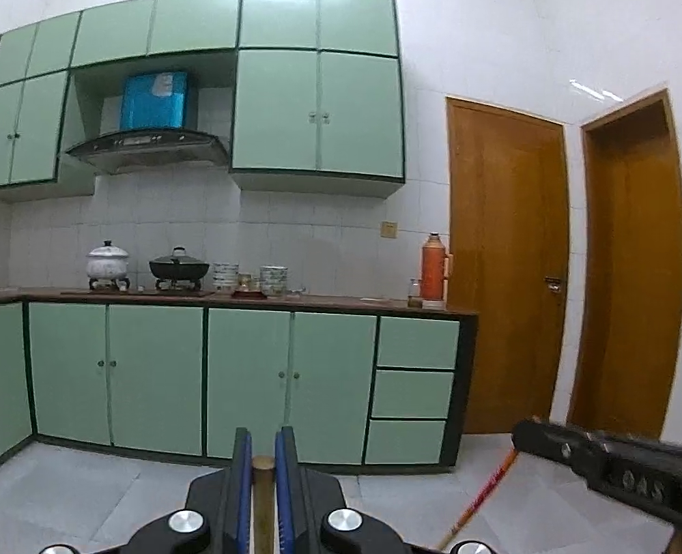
hey which is further back, the spot at (47,24) or the spot at (24,499)
the spot at (47,24)

How far is the spot at (278,118) to the spot at (47,24) in m?
1.5 m

Where along the depth axis is the spot at (227,196), counting from the camera in m?
2.2 m

How much distance separates the camera from the spot at (278,118) in m?
1.8 m

What is the depth value of the spot at (431,446) in m?
1.8 m

Is the spot at (556,469) at a shallower depth than the spot at (467,210)?
yes

Distance, the spot at (467,210) to the spot at (24,499) in m?
2.6 m

